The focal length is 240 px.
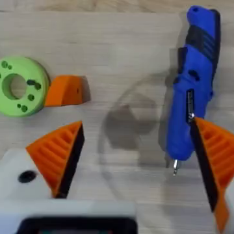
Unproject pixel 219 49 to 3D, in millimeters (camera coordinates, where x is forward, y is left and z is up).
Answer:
(329, -147, 96)

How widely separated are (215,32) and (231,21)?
5.2 centimetres

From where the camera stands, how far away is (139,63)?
34.5cm

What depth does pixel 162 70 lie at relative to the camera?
13.46 inches

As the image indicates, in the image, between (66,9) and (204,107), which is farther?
(66,9)

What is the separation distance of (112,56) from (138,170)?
0.17 meters

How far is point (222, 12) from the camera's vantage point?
324 mm

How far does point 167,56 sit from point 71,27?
14.8cm

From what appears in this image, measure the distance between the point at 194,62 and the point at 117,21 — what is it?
0.13 metres

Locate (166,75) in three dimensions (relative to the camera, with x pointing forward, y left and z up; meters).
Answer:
(0.342, -0.072, 0.061)

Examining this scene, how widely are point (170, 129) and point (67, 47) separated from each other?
7.60 inches

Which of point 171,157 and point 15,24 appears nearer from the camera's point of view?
point 171,157

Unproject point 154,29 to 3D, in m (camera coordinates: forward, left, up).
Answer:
(0.338, -0.055, 0.126)

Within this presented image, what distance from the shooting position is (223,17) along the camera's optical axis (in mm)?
325

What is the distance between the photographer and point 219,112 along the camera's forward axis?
13.28 inches

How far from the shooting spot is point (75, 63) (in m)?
0.36

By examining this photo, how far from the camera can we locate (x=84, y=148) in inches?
14.40

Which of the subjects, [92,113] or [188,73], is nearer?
[188,73]

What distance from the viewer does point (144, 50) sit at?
0.34 meters

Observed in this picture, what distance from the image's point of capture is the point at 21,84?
370mm

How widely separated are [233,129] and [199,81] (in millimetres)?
98
